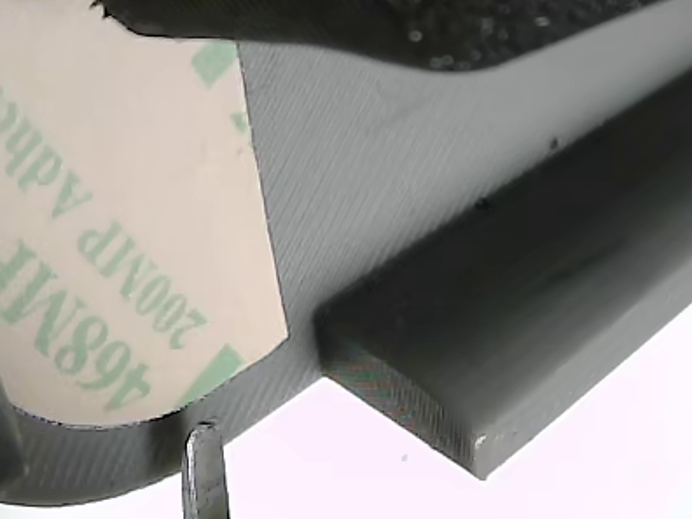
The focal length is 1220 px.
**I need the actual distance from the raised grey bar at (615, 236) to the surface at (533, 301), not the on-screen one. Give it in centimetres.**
1.4 centimetres

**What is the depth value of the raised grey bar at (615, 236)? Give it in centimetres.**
12.3 centimetres

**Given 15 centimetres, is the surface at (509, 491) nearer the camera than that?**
No

